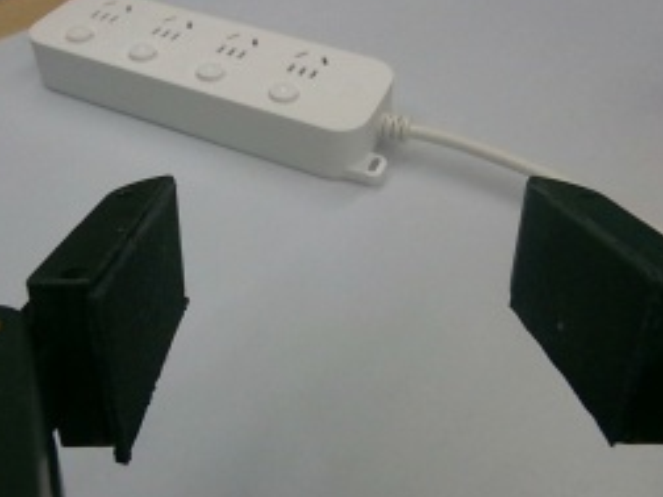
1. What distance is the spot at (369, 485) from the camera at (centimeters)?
About 19.4 centimeters.
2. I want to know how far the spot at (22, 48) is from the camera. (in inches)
Roughly 14.0 inches from the viewpoint.
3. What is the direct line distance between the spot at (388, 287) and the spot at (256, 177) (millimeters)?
Close to 92 millimeters.
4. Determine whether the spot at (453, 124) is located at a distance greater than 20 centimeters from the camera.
Yes
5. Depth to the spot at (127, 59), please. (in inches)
About 11.7 inches from the camera.
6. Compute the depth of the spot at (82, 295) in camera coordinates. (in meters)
Estimated at 0.073 meters.
